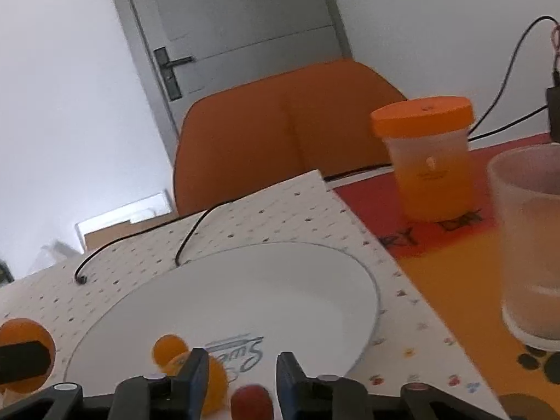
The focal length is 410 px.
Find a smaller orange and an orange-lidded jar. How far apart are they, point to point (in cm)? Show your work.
Smaller orange: at (168, 349), depth ≈ 26.6 cm
Orange-lidded jar: at (428, 157), depth ≈ 32.8 cm
Offset across the image ≈ 26.2 cm
Depth offset = 32.8 - 26.6 = 6.2 cm
Total distance = √(offset across the image² + depth offset²) = √(26.2² + 6.2²) = 26.9 cm
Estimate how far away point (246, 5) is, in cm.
144.9
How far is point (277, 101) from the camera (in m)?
0.740
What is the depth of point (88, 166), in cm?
169.6
